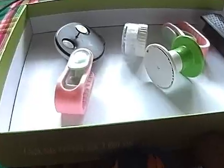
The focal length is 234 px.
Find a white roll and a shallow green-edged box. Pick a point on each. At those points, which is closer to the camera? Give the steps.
White roll: at (133, 38), depth ~ 17.2 cm
Shallow green-edged box: at (146, 142), depth ~ 12.1 cm
Depths: 12.1 < 17.2
Closer: shallow green-edged box
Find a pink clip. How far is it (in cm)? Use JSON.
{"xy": [74, 85], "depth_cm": 14.2}
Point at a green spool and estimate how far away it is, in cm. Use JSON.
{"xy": [176, 61], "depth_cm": 15.7}
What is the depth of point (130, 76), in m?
0.177
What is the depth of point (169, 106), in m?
0.162
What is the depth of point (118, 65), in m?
0.184
